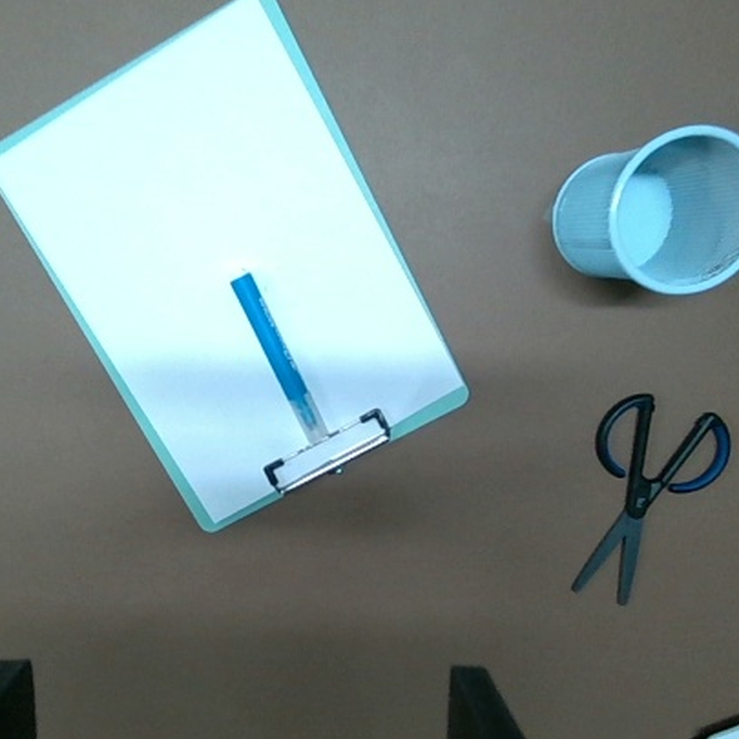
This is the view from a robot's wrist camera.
[INFO] fingertip-to-blue marker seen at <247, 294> distance: 35 cm
[INFO] finger-to-scissors gap: 45 cm
[INFO] the clipboard seen at <203, 168> left/right from fingers: 5 cm to the left
[INFO] the clipboard seen at <203, 168> height off gripper centerline, wrist view: 20 cm up
[INFO] the clipboard seen at <203, 168> distance along gripper axis: 33 cm
